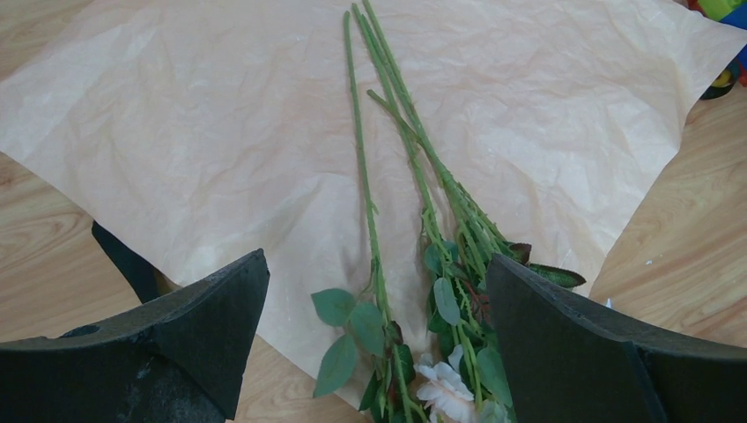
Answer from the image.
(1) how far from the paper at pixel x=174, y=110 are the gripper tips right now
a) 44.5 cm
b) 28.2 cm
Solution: b) 28.2 cm
